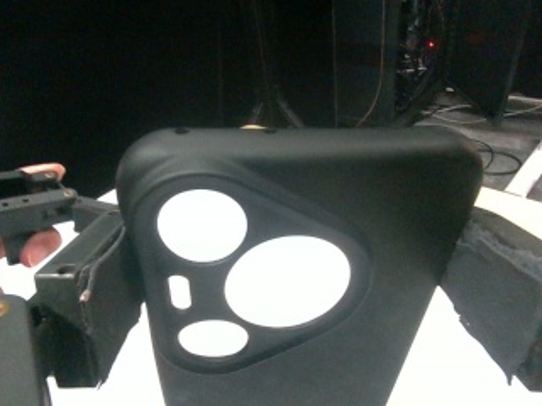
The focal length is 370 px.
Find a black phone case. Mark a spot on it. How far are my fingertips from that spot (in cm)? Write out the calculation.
Where the fingertips would meet: at (285, 229), depth: about 11.2 cm
Black phone case: at (297, 271), depth: about 7.8 cm
Forward = object depth - fingertip depth = 7.8 - 11.2 = -3.4 cm
Right of the fingertips: about 0.0 cm
Down from the fingertips: about 0.6 cm
Distance = sqrt(forward^2 + right^2 + down^2) = sqrt((-3.4)^2 + 0.0^2 + 0.6^2) = 3.5 cm
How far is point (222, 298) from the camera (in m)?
0.080
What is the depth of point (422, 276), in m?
0.084
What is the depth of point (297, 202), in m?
0.070
